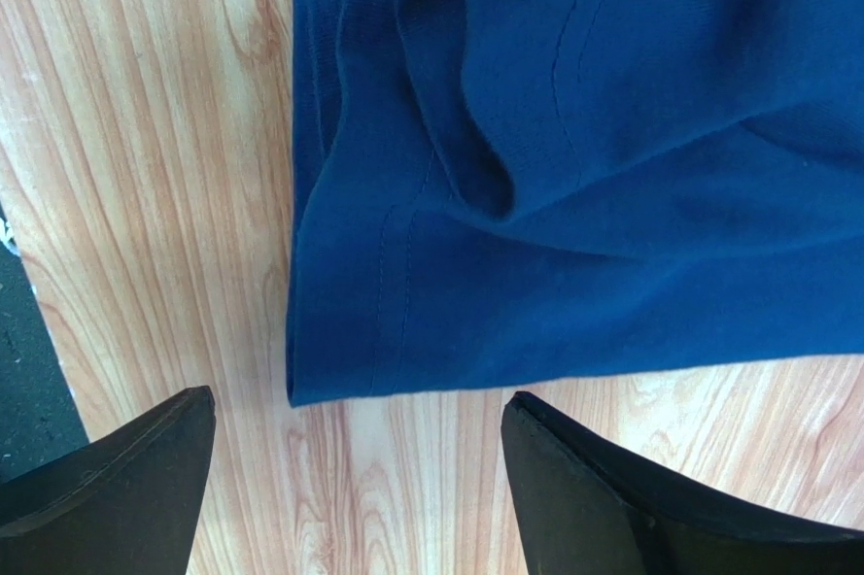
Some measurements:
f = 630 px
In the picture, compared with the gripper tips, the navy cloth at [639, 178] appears higher.
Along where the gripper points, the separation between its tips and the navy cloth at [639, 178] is 4.0 cm.
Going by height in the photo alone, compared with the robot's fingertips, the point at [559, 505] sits lower.
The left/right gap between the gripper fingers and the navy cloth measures 6.7 cm right.
